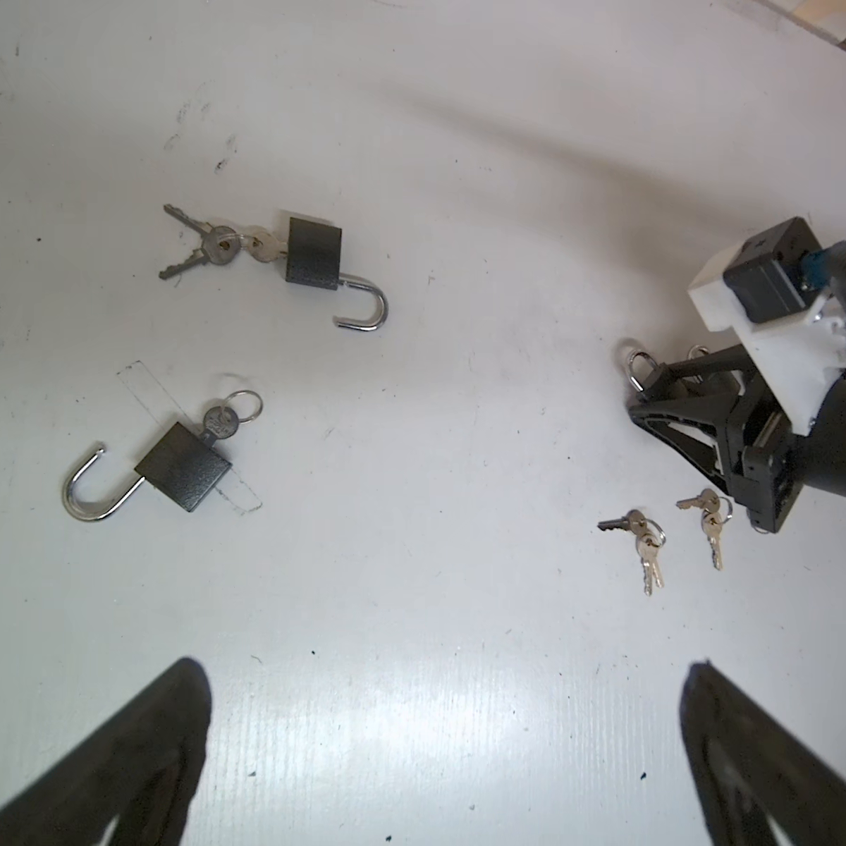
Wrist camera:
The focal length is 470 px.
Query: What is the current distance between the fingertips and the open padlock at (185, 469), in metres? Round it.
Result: The fingertips are 0.18 metres from the open padlock at (185, 469).
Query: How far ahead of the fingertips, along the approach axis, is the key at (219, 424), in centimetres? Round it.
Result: The key at (219, 424) is 15 centimetres ahead.
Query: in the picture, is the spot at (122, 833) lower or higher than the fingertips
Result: In the picture, the spot at (122, 833) appears lower than the fingertips.
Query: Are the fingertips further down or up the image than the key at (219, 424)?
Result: In the image, the fingertips appear further down.
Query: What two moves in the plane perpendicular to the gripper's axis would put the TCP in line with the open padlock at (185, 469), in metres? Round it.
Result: To line the gripper up with the open padlock at (185, 469) in its own frame, it should move 0.12 metres left and 0.03 metres down.
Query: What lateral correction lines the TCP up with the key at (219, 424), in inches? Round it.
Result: My estimate is 4 inches left.
